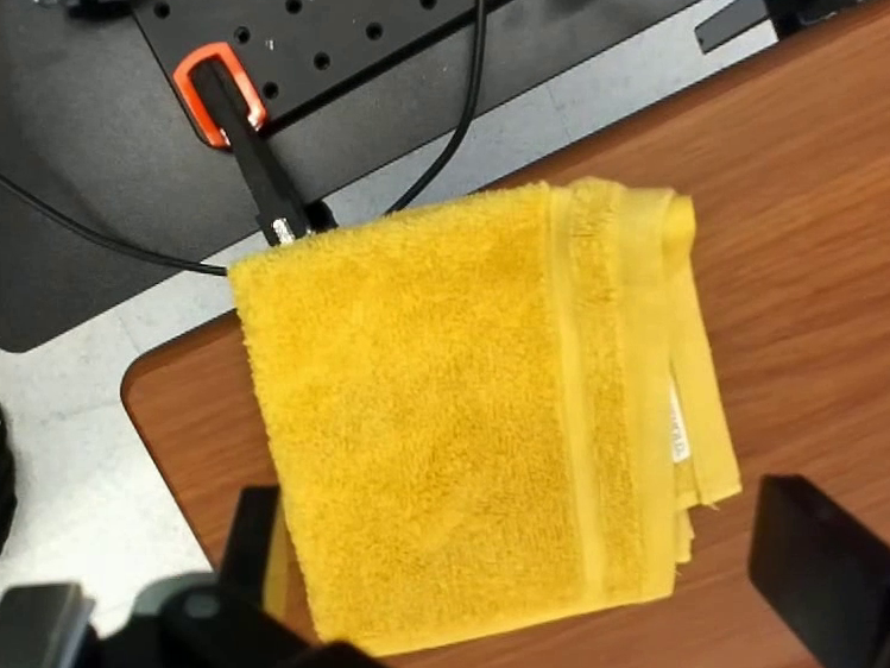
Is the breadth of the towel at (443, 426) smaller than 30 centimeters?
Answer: Yes
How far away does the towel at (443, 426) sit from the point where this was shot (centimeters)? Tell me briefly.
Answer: The camera sees the towel at (443, 426) at a depth of 33.2 centimeters.
